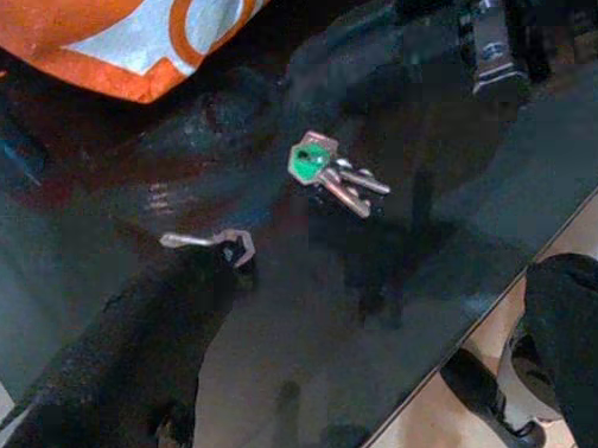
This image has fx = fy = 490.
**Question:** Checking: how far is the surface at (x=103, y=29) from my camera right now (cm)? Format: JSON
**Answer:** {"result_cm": 23.9}

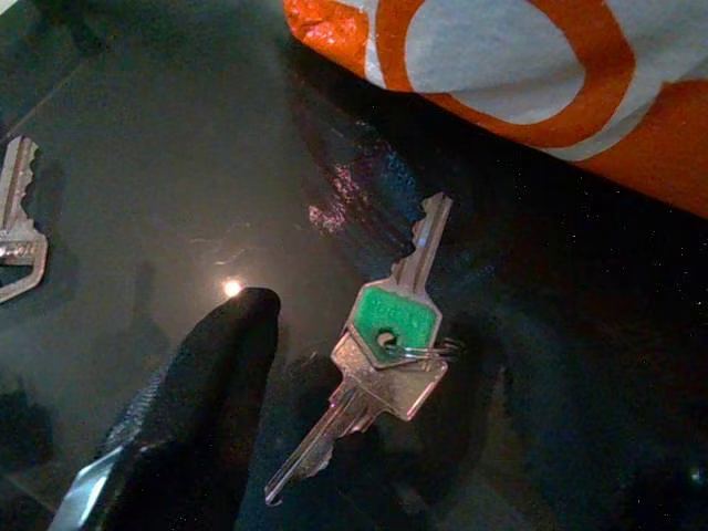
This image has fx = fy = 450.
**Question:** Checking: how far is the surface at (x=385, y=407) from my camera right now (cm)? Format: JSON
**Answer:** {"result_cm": 10.4}

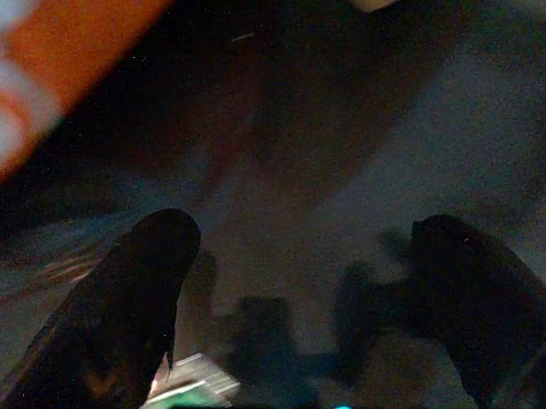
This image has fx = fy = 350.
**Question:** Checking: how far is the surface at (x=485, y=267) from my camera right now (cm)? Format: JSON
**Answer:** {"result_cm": 7.1}

